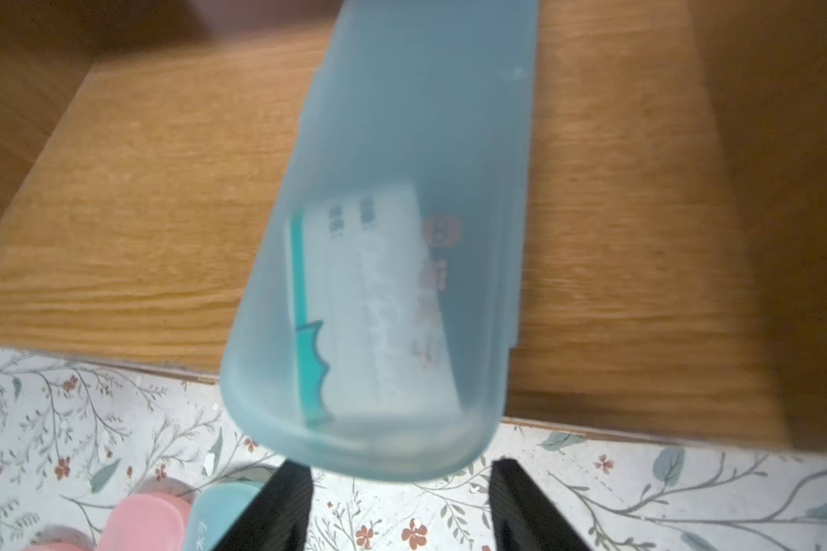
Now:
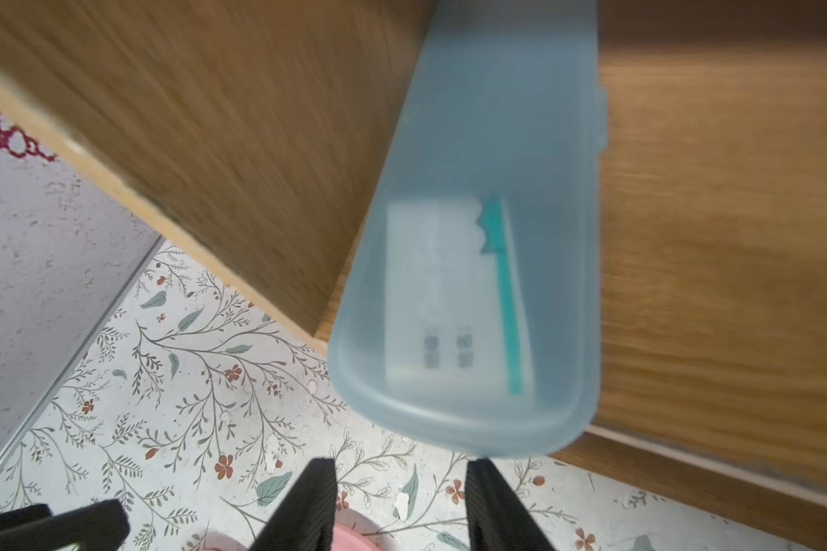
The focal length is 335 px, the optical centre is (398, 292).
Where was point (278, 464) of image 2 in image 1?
[109, 455]
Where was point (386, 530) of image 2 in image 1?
[196, 487]
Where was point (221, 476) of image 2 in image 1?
[60, 477]
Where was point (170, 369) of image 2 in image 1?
[14, 393]
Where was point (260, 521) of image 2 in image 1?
[95, 507]
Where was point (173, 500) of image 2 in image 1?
[18, 508]
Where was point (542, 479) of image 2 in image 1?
hidden
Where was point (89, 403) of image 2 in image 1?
out of view
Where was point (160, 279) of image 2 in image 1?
hidden
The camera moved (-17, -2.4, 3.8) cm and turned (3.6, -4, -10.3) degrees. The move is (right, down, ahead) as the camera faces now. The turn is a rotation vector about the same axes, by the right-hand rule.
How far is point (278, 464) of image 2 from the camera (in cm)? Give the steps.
Same point in image 1: (109, 455)
Lens distortion: small, but non-square pixels can throw off triangulation
Estimated depth ≈ 28.7 cm
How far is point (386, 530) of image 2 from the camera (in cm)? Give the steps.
Same point in image 1: (196, 487)
Lens distortion: small, but non-square pixels can throw off triangulation
Estimated depth ≈ 24.8 cm
